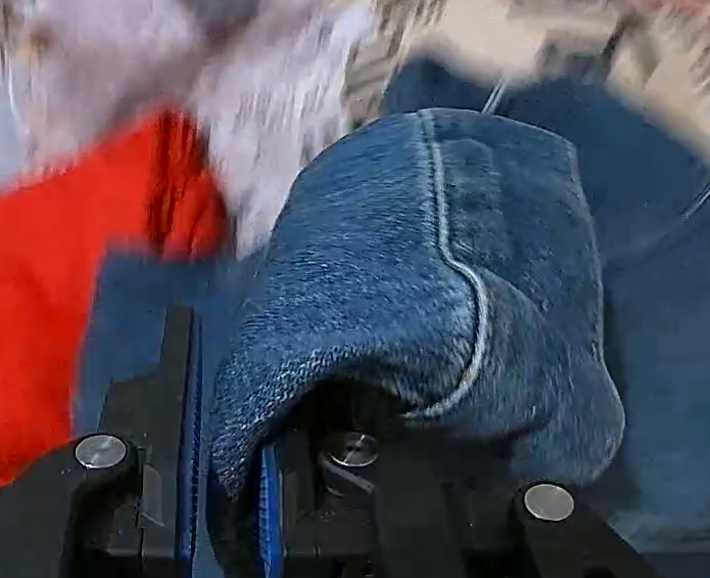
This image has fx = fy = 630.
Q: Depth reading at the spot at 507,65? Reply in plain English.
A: It's 0.315 m away.
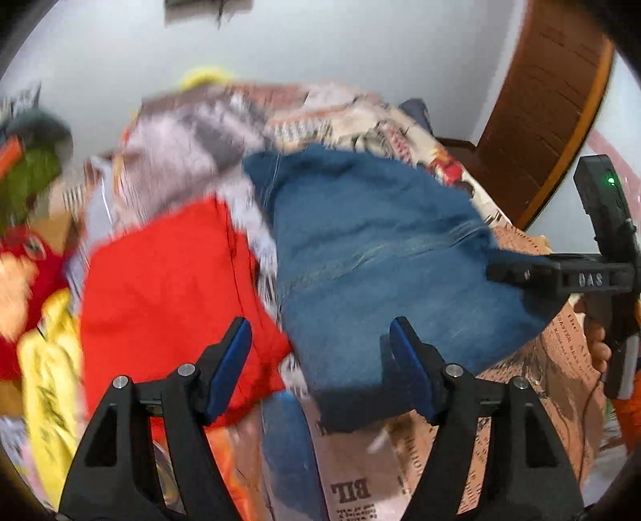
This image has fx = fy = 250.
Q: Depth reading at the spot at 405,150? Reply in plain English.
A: It's 0.446 m away.
